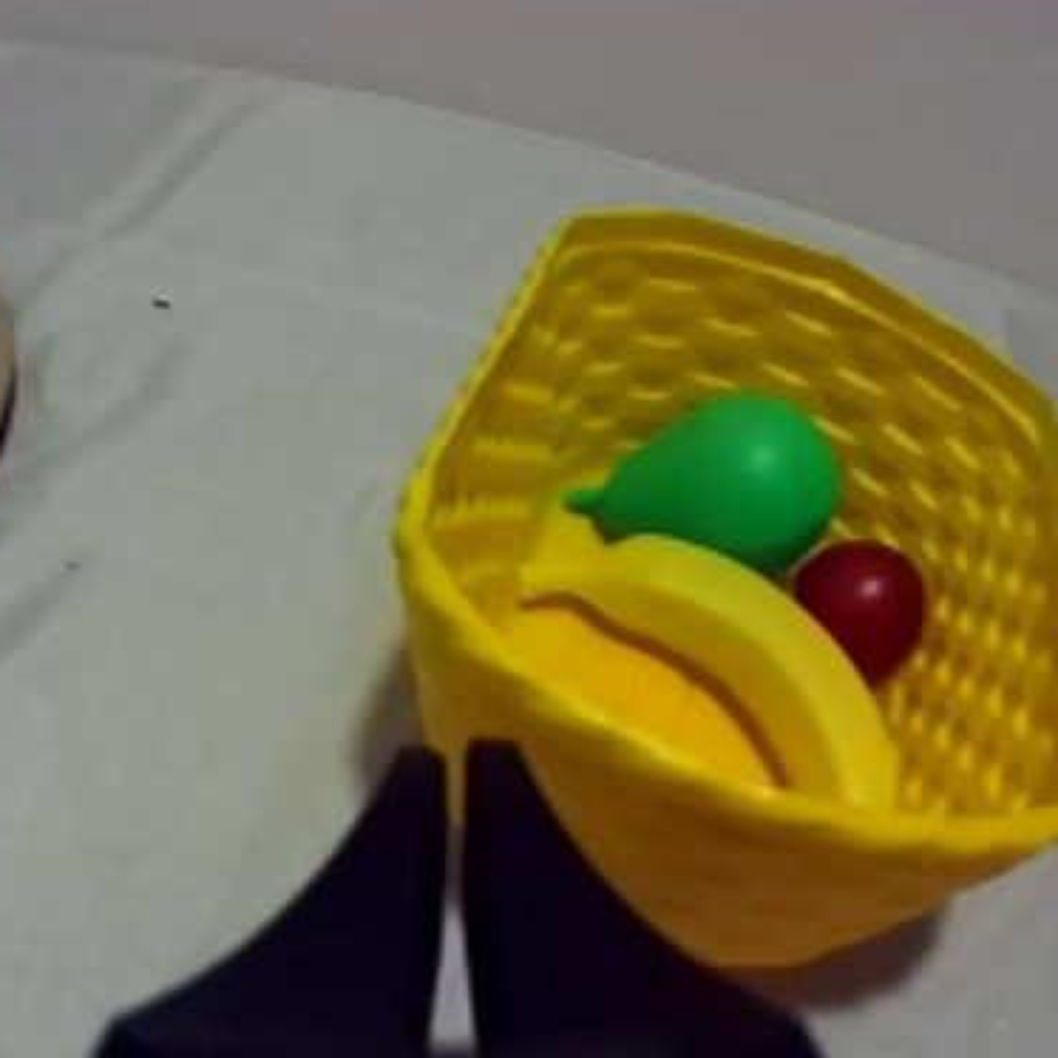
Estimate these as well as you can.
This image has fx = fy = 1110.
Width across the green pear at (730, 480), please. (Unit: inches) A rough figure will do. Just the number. 2
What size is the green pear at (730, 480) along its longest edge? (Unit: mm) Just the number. 72
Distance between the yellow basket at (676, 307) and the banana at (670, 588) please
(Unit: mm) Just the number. 99
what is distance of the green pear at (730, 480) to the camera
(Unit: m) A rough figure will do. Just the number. 0.35
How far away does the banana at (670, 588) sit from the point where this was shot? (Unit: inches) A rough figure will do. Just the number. 13
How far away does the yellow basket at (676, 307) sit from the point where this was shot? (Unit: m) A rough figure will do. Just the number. 0.37
